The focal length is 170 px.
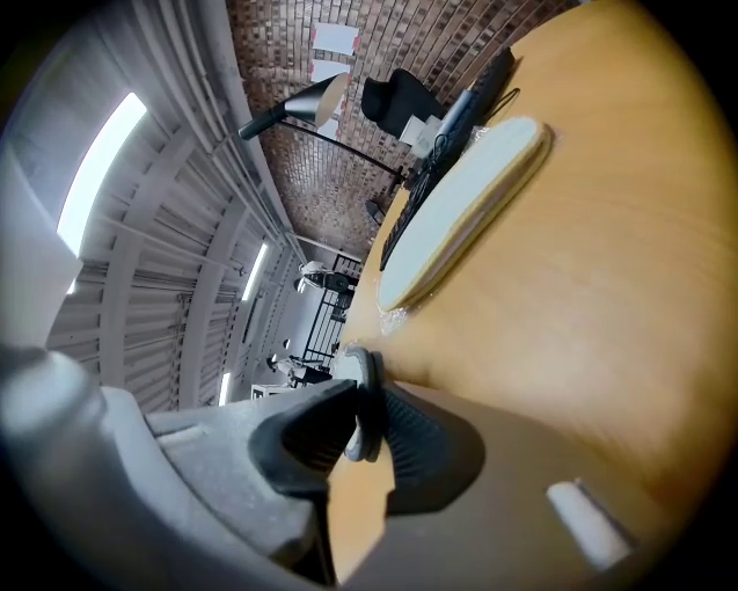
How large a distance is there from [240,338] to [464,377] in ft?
16.977

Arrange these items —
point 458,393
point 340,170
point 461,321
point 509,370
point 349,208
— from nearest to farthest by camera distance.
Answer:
point 509,370 → point 458,393 → point 461,321 → point 340,170 → point 349,208

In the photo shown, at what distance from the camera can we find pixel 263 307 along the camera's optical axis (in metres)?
4.523

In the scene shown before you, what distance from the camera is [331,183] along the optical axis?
2.199m

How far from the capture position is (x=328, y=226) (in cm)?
363.3

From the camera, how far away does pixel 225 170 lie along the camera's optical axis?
1499mm

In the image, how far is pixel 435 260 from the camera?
15.7cm

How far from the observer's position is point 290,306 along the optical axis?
4718 millimetres

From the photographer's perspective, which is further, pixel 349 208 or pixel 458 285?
pixel 349 208

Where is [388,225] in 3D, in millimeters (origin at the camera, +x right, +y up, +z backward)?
(66, 237, -565)

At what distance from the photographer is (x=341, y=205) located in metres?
2.703

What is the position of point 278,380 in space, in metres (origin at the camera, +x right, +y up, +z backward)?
(-2.617, -2.464, -4.464)

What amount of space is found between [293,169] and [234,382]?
5.397 m

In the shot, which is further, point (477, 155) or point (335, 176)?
point (335, 176)

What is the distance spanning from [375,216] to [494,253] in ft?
8.767

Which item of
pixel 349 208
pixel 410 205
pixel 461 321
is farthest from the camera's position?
pixel 349 208

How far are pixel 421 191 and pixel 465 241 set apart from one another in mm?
140

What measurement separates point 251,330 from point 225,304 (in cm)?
135.7

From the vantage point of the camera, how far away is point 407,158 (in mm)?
1452

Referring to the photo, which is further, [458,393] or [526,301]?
[458,393]

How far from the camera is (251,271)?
3.038 meters

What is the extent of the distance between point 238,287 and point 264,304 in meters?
1.024

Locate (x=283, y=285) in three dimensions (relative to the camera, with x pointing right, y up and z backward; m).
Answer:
(-2.446, 0.281, -4.714)
